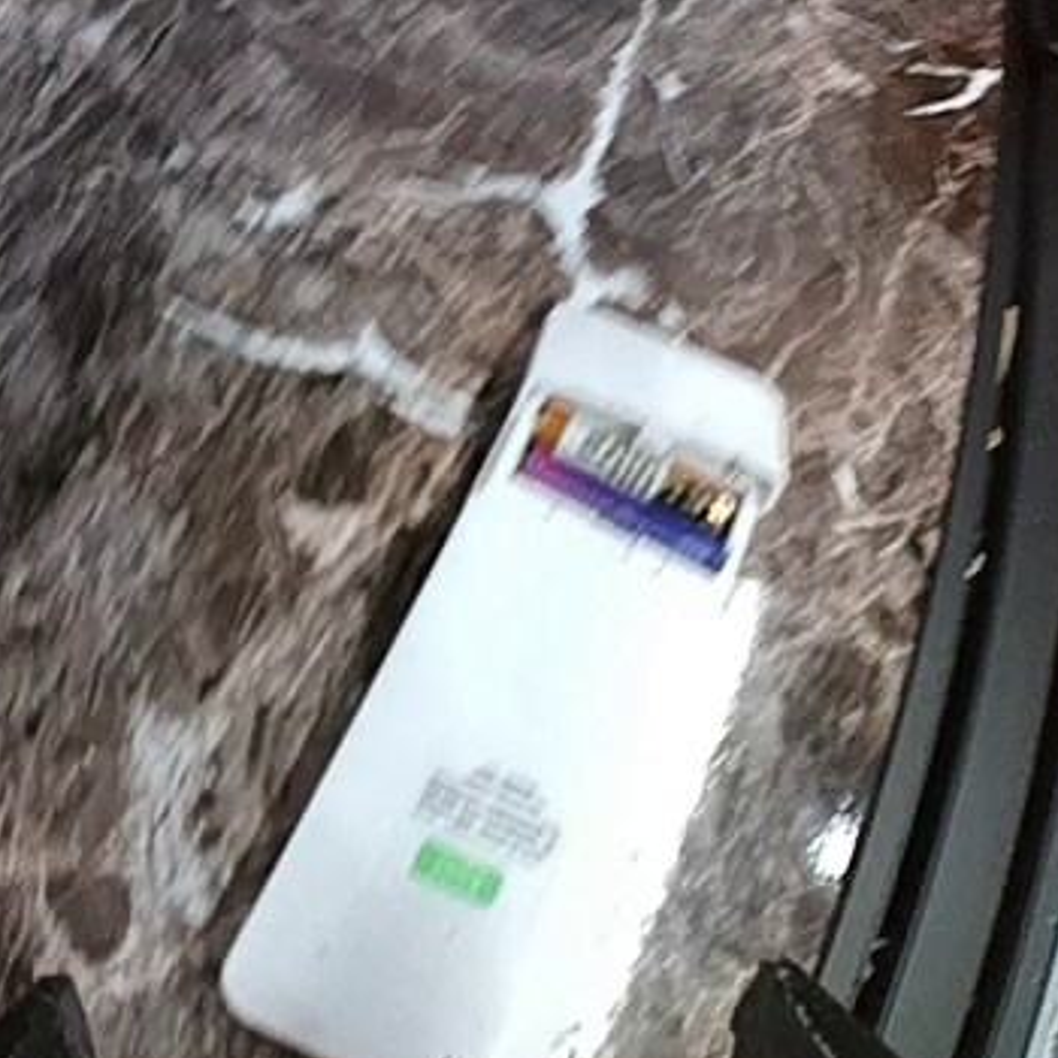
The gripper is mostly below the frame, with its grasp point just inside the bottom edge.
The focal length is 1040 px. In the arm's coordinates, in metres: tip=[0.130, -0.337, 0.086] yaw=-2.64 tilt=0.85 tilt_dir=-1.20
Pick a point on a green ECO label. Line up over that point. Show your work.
Green ECO label: at (442, 869)
Where the gripper would land: (355, 988)
Error right in the picture ~ 0.014 m
Error up in the picture ~ 0.020 m
Picture right, in the arm's axes = (cos(yaw), sin(yaw)) = (cos(-2.64), sin(-2.64)) = (-0.877, -0.481)
Picture up, in the arm's axes = (-sin(yaw), cos(yaw)) = (0.481, -0.877)
Move = error right * picture right + error up * picture up = 0.014 * (-0.877, -0.481) + 0.020 * (0.481, -0.877) = (-0.003, -0.024) m
Target = tip + move = (0.130, -0.337) + (-0.003, -0.024) = (0.127, -0.361) m
Length of the move = sqrt((-0.003)**2 + (-0.024)**2) = 0.024 m
Lined up to begin with (within 0.02 m)? 0.024 >= 0.02, so no
